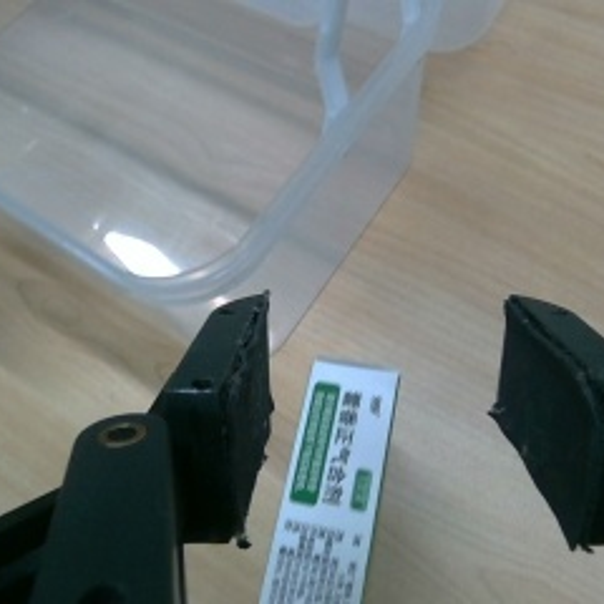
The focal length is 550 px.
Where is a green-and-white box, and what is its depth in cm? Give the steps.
Location: (323, 534)
Opposite edges: (287, 478), (378, 496)
Size in the image = √((378 - 287)² + (496 - 478)²) = 93 px
Real size ≈ 2.6 cm
Distance = focal length × real size / size in the image = 550 × 2.6 / 93 = 15.4 cm
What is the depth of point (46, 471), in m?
0.253
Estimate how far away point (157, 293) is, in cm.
17.4
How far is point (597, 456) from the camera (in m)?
0.071
